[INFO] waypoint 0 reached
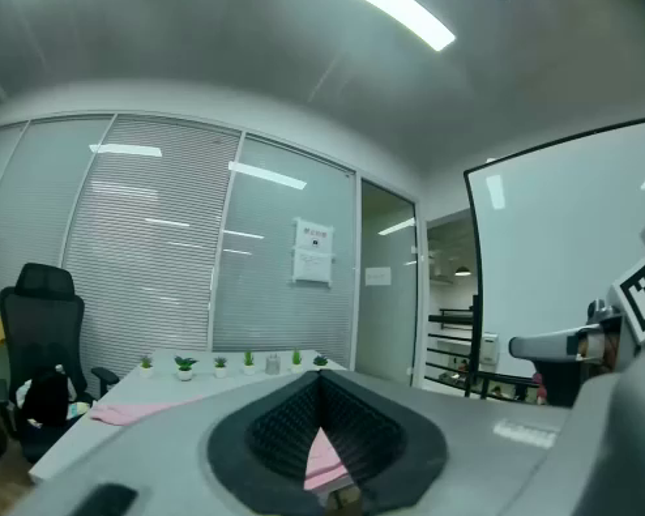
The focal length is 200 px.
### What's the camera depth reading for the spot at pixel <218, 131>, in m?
Around 1.31 meters

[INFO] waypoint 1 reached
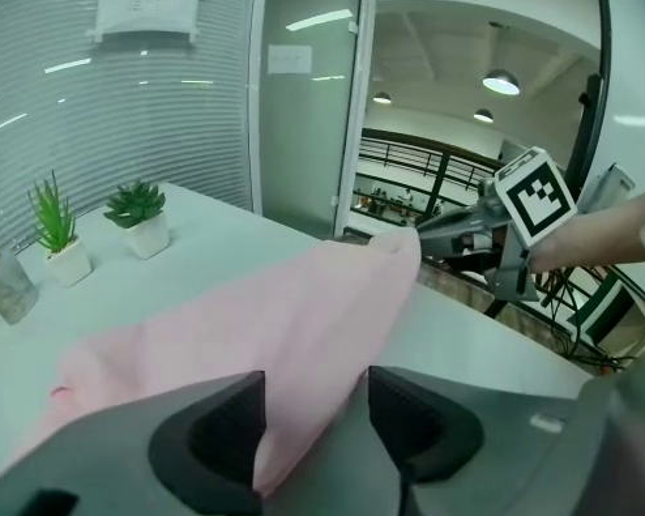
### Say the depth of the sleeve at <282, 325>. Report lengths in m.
Around 0.13 meters

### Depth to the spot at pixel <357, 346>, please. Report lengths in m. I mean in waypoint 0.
Around 1.68 meters

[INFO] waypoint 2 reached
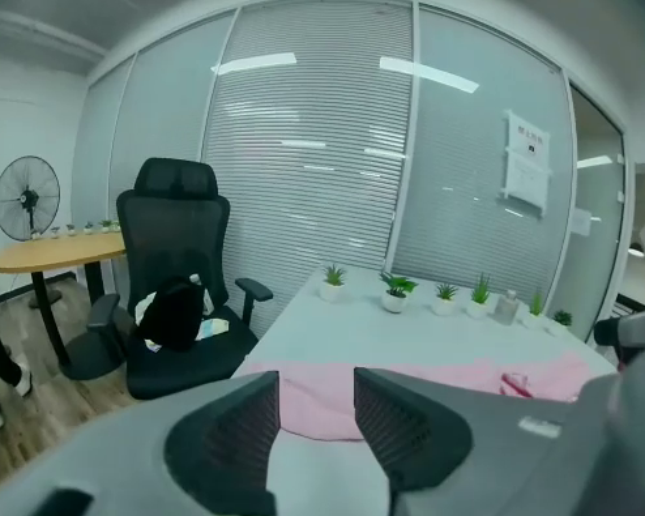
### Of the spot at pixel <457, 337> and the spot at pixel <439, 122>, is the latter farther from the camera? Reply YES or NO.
YES

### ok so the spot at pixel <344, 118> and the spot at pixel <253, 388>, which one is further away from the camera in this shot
The spot at pixel <344, 118>

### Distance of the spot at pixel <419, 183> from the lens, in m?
Around 0.85 meters

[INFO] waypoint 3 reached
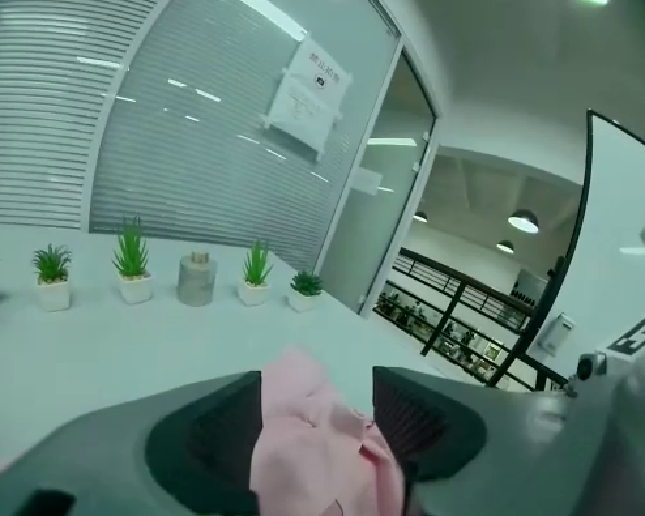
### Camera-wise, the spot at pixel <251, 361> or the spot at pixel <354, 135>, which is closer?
The spot at pixel <251, 361>

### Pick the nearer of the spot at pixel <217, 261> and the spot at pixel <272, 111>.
The spot at pixel <217, 261>

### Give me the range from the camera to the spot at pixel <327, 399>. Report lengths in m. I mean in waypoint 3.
Around 0.18 meters

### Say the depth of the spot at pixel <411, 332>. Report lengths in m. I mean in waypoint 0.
Around 2.04 meters

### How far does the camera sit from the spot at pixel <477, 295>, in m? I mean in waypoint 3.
Around 1.56 meters

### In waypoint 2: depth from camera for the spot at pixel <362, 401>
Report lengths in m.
Around 0.08 meters

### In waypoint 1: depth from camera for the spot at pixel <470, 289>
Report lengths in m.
Around 1.51 meters

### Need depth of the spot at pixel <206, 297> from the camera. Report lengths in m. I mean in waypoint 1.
Around 0.15 meters

